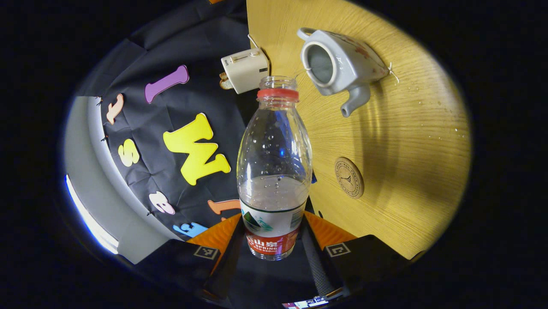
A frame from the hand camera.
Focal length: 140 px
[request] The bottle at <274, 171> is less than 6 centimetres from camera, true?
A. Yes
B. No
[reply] B.
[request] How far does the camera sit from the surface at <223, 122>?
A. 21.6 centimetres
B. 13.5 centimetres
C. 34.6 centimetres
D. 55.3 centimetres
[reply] D.
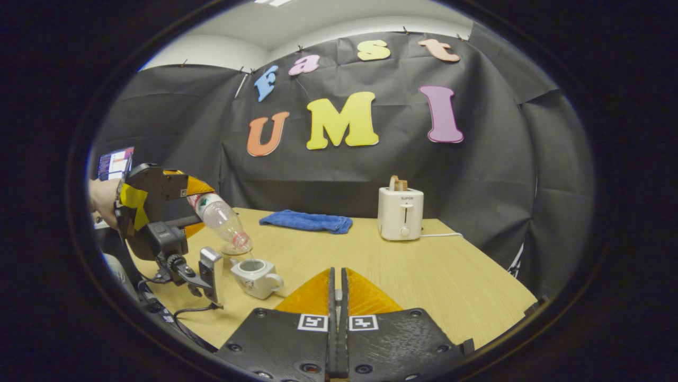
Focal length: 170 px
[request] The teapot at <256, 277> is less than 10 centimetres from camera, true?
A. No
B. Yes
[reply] A.
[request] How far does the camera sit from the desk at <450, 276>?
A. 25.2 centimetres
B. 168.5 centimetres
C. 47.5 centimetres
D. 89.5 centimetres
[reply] A.
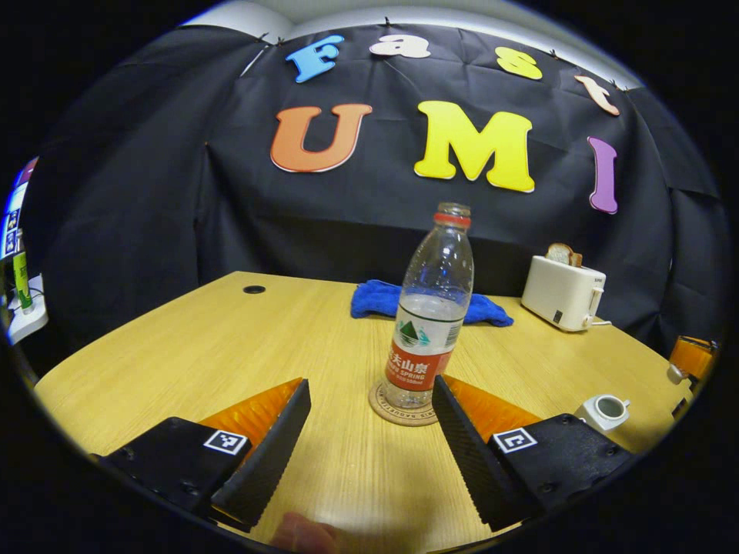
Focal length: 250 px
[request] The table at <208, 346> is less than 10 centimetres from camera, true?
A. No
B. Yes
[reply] A.
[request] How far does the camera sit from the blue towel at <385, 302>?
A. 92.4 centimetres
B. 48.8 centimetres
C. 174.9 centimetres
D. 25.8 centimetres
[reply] B.
